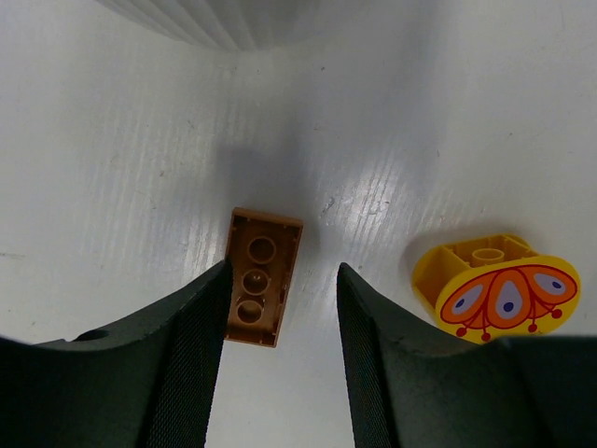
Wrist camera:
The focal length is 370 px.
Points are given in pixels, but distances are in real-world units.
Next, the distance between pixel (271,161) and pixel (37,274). 5.0 inches
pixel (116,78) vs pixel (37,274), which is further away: pixel (37,274)
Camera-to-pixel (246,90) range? 6.1 inches
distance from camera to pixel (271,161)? 6.4 inches
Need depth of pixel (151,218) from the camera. 6.7 inches
